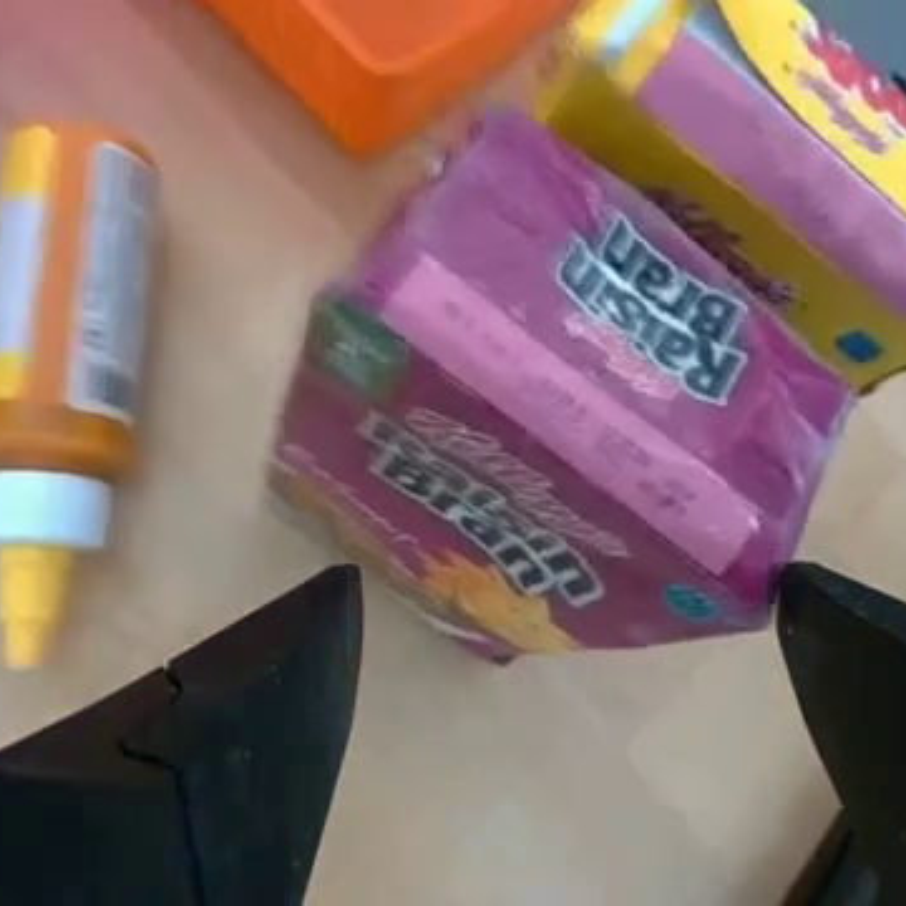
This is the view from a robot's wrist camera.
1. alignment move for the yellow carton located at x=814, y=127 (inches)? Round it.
1 in right / 2 in up
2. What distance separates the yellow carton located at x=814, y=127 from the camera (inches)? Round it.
5 in
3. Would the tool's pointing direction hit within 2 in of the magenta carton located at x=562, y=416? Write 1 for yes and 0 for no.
1
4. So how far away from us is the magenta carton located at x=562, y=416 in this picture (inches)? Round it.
4 in
